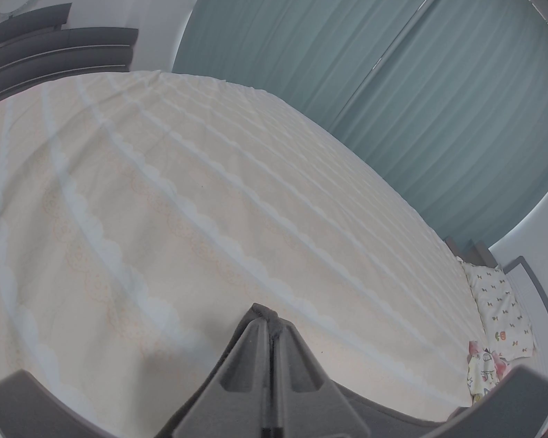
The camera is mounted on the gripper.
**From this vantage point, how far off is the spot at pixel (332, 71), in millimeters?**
977 mm

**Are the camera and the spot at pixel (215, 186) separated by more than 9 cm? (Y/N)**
Y

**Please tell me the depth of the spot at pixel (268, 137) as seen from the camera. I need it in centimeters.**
37.7 cm

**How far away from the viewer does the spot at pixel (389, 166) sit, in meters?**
1.119 m

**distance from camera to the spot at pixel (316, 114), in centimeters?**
115.3 cm

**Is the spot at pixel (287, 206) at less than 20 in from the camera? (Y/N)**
Y

